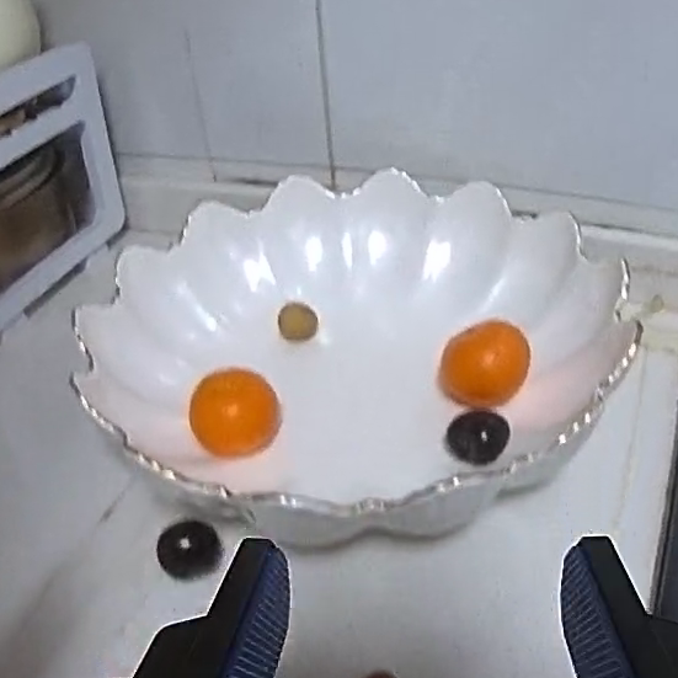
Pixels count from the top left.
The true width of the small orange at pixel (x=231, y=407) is 4 cm.
